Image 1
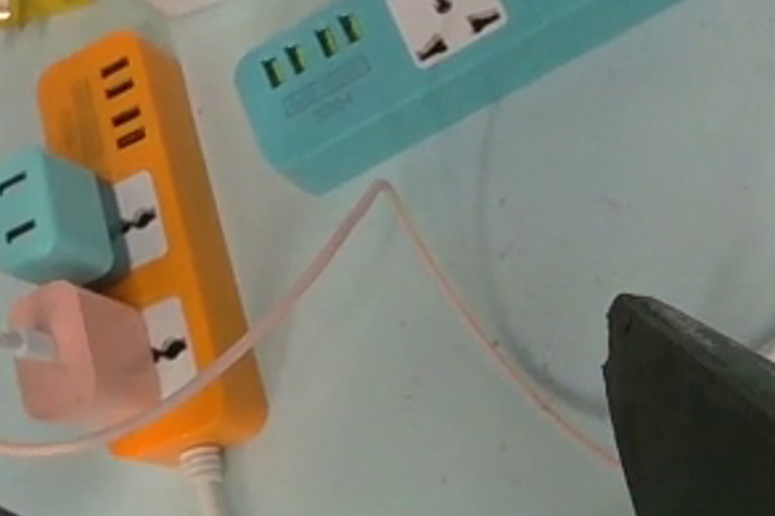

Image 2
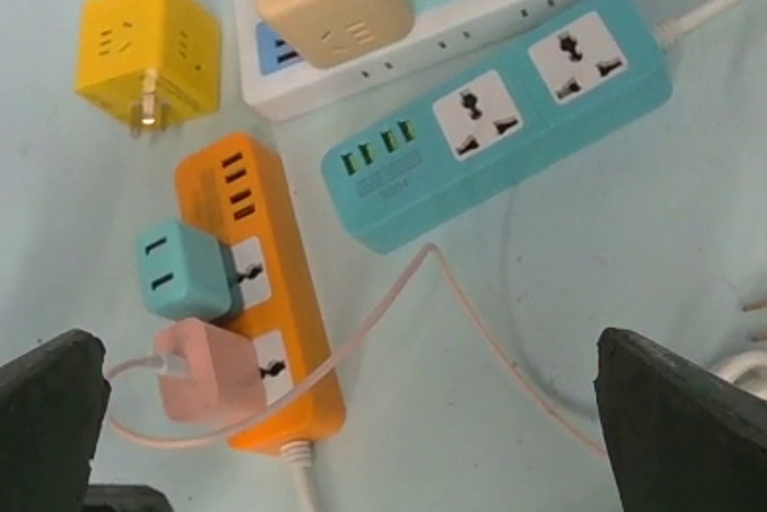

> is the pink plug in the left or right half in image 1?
left
